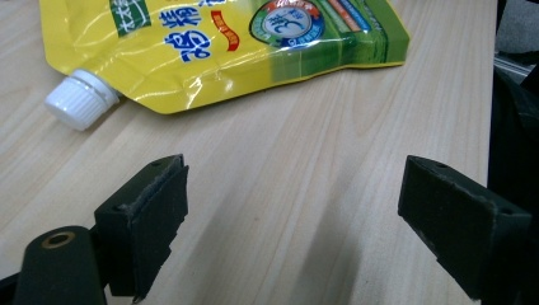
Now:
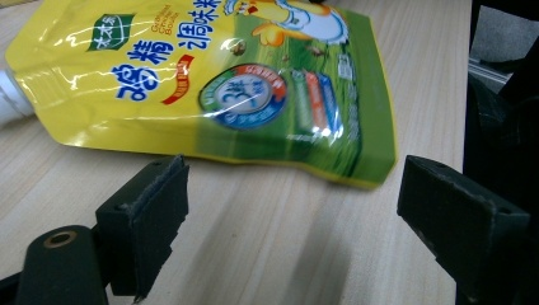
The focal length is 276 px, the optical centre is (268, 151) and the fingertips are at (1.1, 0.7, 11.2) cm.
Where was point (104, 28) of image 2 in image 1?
[122, 11]
